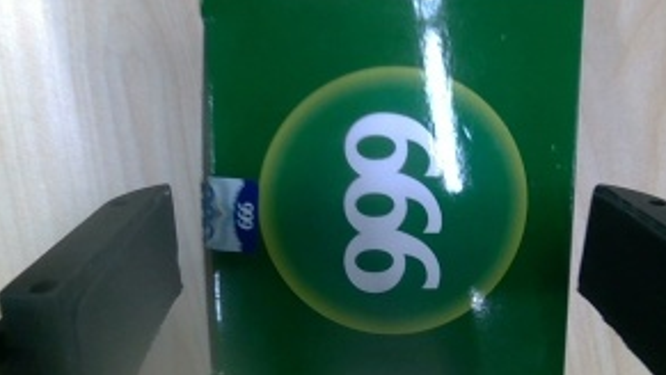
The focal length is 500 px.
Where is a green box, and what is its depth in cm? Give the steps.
Position in the image: (392, 94)
Endpoints: (207, 195), (573, 195)
Apparent size = 573 - 207 = 366 px
Actual size ≈ 7.3 cm
Depth = focal length * actual size / apparent size = 500 * 7.3 / 366 = 10.0 cm
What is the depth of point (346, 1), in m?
0.09
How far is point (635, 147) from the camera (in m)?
0.17
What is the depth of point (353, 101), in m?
0.10
